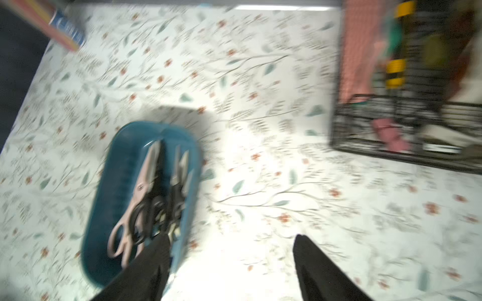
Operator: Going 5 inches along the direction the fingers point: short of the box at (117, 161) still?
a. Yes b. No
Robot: a
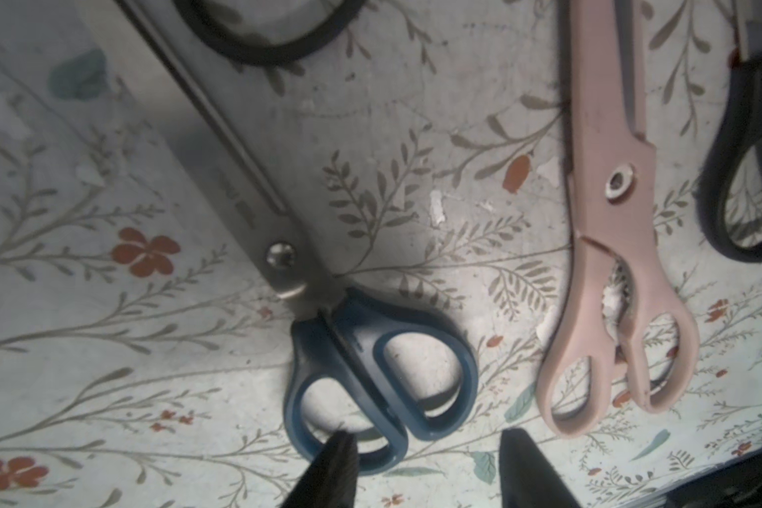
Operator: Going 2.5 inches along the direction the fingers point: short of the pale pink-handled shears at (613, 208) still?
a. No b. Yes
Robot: a
